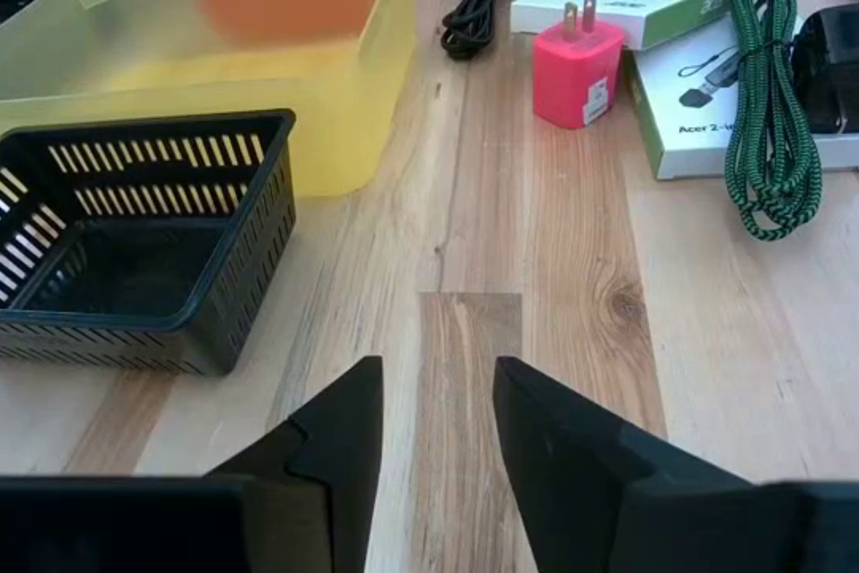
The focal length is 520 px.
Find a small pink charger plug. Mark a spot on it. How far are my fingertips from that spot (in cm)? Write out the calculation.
Where the fingertips would meet: at (442, 381), depth ≈ 11.0 cm
Small pink charger plug: at (576, 48), depth ≈ 23.5 cm
Forward = object depth − fingertip depth = 23.5 − 11.0 = 12.5 cm
Right of the fingertips ≈ 7.4 cm
Down from the fingertips ≈ -13.1 cm
Distance = √(forward² + right² + down²) = √(12.5² + 7.4² + (-13.1)²) = 19.6 cm
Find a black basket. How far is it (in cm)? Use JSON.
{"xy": [89, 255], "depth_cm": 25.7}
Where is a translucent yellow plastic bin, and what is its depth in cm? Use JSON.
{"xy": [81, 62], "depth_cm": 37.0}
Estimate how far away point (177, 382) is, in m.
0.20
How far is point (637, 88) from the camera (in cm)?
25.7
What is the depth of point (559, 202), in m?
0.23
